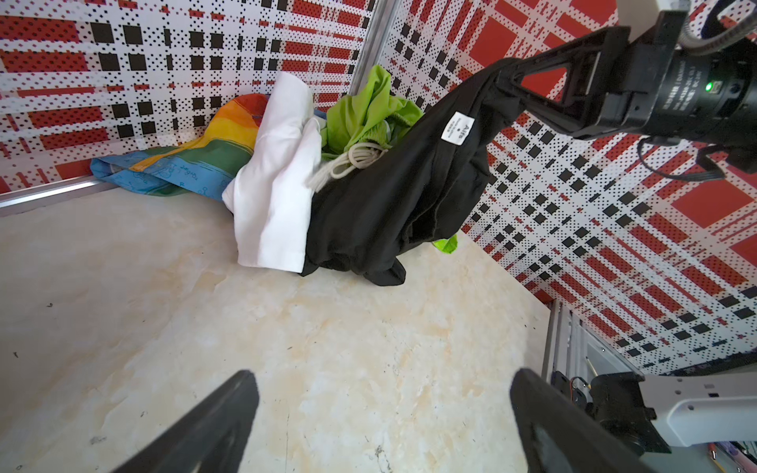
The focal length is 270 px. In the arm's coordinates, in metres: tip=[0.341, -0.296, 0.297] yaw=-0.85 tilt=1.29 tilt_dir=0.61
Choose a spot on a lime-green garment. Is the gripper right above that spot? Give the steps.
Lime-green garment: pixel (374, 117)
Where the gripper would land: below the picture
Offset right in the picture ≈ 0.008 m
Offset up in the picture ≈ 0.317 m
Picture right, in the arm's axes = (cos(yaw), sin(yaw)) = (cos(-0.85), sin(-0.85)) = (0.660, -0.751)
Picture up, in the arm's axes = (-sin(yaw), cos(yaw)) = (0.751, 0.660)
Move = offset right × picture right + offset up × picture up = 0.008 × (0.660, -0.751) + 0.317 × (0.751, 0.660) = (0.243, 0.203) m
Goal = tip + move = (0.341, -0.296) + (0.243, 0.203) = (0.584, -0.093) m
Distance to move = √(0.243² + 0.203²) = 0.317 m
Lined up (within 0.02 m)? 0.317 ≥ 0.02, so no
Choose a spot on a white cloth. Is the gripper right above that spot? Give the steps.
White cloth: pixel (266, 196)
Where the gripper would land: below the picture
Offset right in the picture ≈ -0.104 m
Offset up in the picture ≈ 0.267 m
Picture right, in the arm's axes = (cos(yaw), sin(yaw)) = (cos(-0.85), sin(-0.85)) = (0.660, -0.751)
Picture up, in the arm's axes = (-sin(yaw), cos(yaw)) = (0.751, 0.660)
Move = offset right × picture right + offset up × picture up = -0.104 × (0.660, -0.751) + 0.267 × (0.751, 0.660) = (0.132, 0.254) m
Goal = tip + move = (0.341, -0.296) + (0.132, 0.254) = (0.473, -0.042) m
Distance to move = √(0.132² + 0.254²) = 0.286 m
Lined up (within 0.02 m)? 0.286 ≥ 0.02, so no
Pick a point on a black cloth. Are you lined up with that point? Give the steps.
Black cloth: pixel (398, 204)
Where the gripper would land: below the picture
Offset right in the picture ≈ 0.051 m
Offset up in the picture ≈ 0.208 m
Picture right, in the arm's axes = (cos(yaw), sin(yaw)) = (cos(-0.85), sin(-0.85)) = (0.660, -0.751)
Picture up, in the arm's axes = (-sin(yaw), cos(yaw)) = (0.751, 0.660)
Move = offset right × picture right + offset up × picture up = 0.051 × (0.660, -0.751) + 0.208 × (0.751, 0.660) = (0.190, 0.099) m
Goal = tip + move = (0.341, -0.296) + (0.190, 0.099) = (0.531, -0.197) m
Distance to move = √(0.190² + 0.099²) = 0.214 m
Lined up (within 0.02 m)? 0.214 ≥ 0.02, so no
